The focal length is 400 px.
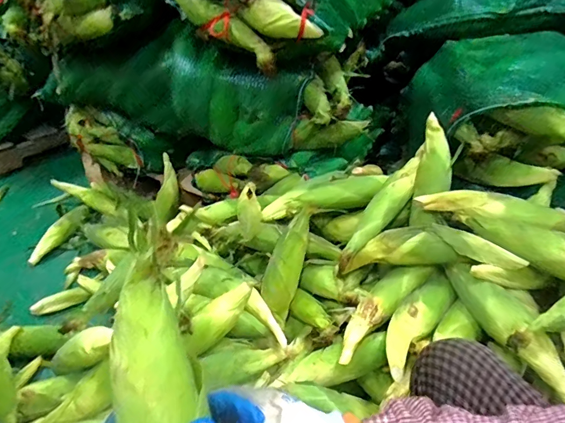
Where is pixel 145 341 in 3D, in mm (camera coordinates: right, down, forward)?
(-116, 111, 337)

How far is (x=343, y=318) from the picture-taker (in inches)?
34.34

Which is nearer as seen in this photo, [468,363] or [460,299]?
[468,363]

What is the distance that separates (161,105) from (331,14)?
62.7 centimetres

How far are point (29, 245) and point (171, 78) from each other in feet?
2.603

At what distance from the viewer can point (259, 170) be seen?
1077 millimetres

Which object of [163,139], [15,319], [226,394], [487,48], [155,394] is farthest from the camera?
[163,139]

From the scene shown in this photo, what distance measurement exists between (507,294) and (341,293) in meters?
0.323

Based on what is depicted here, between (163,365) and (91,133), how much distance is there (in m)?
1.232

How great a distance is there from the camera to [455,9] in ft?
3.725

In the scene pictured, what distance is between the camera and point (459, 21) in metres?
1.158

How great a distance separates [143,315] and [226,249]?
2.459 ft

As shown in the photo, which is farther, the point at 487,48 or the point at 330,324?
the point at 487,48

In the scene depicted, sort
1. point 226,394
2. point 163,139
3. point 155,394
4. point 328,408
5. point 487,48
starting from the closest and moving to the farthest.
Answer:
point 155,394, point 226,394, point 328,408, point 487,48, point 163,139

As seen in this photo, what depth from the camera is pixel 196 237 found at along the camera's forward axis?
1097 mm

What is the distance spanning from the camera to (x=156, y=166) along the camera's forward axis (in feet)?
4.649

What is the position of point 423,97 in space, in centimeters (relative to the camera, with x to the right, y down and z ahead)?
(34.1, -27.7, 96.3)

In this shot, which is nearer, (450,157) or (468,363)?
(468,363)

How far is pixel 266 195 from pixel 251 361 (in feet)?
1.379

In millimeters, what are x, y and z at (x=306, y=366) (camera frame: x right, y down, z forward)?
(49, 315, 803)

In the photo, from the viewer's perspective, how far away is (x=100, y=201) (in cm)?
146.7

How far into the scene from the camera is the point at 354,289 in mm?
886

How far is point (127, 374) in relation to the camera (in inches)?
13.04
